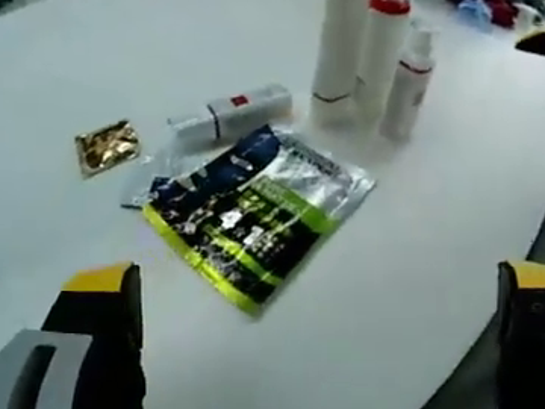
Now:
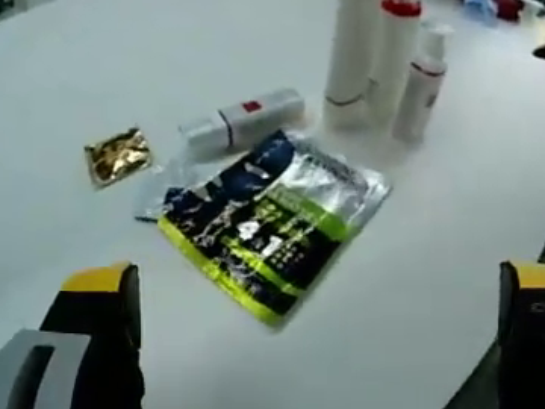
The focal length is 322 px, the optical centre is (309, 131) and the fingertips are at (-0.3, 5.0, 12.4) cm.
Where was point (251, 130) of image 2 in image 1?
[238, 124]
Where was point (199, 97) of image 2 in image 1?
[190, 92]
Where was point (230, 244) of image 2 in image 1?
[212, 233]
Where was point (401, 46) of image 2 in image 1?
[389, 44]
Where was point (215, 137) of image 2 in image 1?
[203, 129]
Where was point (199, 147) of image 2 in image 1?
[186, 139]
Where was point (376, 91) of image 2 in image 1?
[363, 89]
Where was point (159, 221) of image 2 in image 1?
[144, 209]
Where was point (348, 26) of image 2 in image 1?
[336, 24]
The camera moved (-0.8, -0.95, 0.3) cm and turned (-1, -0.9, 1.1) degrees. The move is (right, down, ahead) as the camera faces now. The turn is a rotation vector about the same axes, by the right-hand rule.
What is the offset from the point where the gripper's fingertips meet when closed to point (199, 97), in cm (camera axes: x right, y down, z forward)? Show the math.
Same point in image 1: (190, 92)
Lens distortion: small
With the camera's turn undone = (190, 92) rotated by (1, 0.9, -1.1) degrees = (195, 89)
Parallax in y = 89 - 97 = -8 px, too small to triangulate
Depth by eye ≈ 34.7 cm
Right of the camera ≈ -12.5 cm
Down from the camera ≈ -3.8 cm
Offset = (right, down, depth) - fingertips = (-12.5, -3.8, 34.7) - (-0.3, 5.0, 12.4) = (-12.2, -8.8, 22.3) cm
Would closing now pinch that exact spot? no
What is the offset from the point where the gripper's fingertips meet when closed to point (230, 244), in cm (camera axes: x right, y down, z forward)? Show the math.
Same point in image 1: (212, 233)
Lens distortion: small
With the camera's turn undone = (212, 233) rotated by (1, 0.9, -1.1) degrees = (220, 228)
Parallax in y = 228 - 244 = -16 px
Pixels from centre = 228 - 131 = 97 px
Depth = (focal length · move down - pixels from centre · move ahead) / parallax = (322 · (-0.95) - 97 · 0.3) / (-16) = (-305.9 - 29.1) / (-16) = -335 / (-16) = 20.9 cm
Right of the camera ≈ -5.5 cm
Down from the camera ≈ 7.9 cm
Offset = (right, down, depth) - fingertips = (-5.5, 7.9, 20.9) - (-0.3, 5.0, 12.4) = (-5.2, 2.9, 8.5) cm
Would closing now pinch that exact spot? no
